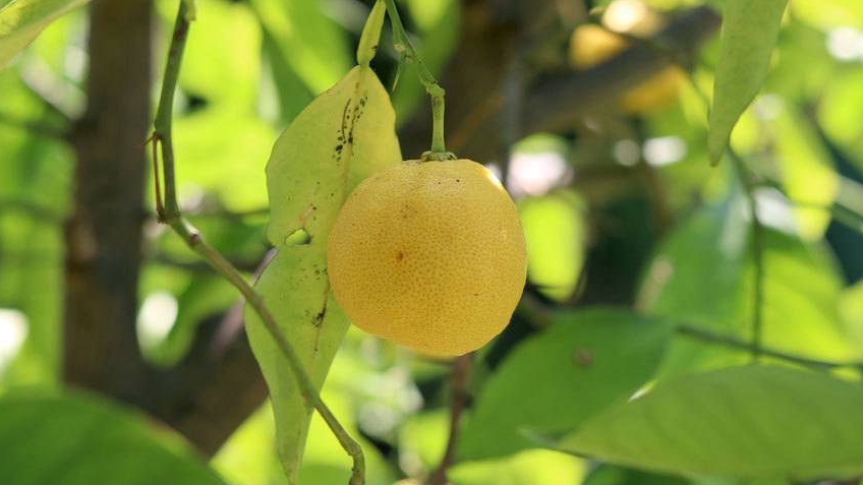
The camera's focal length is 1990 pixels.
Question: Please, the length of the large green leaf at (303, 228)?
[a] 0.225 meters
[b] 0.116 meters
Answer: [b]

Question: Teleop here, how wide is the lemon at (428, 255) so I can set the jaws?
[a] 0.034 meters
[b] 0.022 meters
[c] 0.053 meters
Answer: [c]

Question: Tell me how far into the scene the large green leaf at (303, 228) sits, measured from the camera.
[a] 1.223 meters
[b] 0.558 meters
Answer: [b]

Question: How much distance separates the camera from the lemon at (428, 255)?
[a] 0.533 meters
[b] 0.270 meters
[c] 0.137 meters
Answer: [a]

